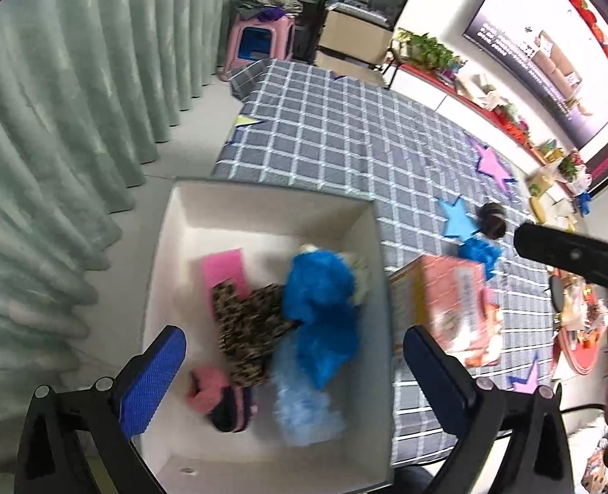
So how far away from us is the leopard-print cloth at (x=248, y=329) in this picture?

Looks like 21.7 cm.

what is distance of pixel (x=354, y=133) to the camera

The camera is 42.7 cm from pixel (x=354, y=133).

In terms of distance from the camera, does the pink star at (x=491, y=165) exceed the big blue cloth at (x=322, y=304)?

Yes.

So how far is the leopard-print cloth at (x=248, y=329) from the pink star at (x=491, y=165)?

About 71.5 cm.

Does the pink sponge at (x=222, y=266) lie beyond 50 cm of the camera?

No.

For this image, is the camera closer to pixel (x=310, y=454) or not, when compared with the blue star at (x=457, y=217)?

Yes.

